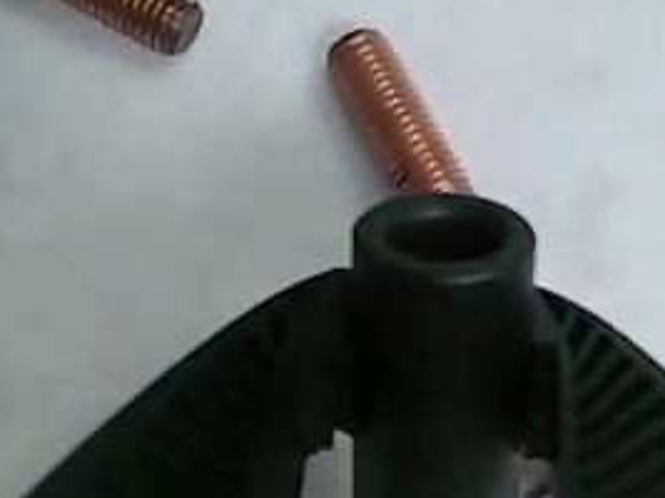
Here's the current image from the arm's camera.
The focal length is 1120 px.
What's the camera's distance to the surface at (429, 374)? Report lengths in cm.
Looks like 12.0 centimeters.

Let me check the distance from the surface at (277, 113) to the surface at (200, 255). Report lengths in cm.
I get 2.3 centimeters.

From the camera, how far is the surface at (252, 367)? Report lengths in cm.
11.8 centimeters from the camera.

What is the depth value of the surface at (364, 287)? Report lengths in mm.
I'd estimate 122 millimeters.

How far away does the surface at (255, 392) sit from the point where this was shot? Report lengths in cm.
I'd estimate 11.4 centimeters.

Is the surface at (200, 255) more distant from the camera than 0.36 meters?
No

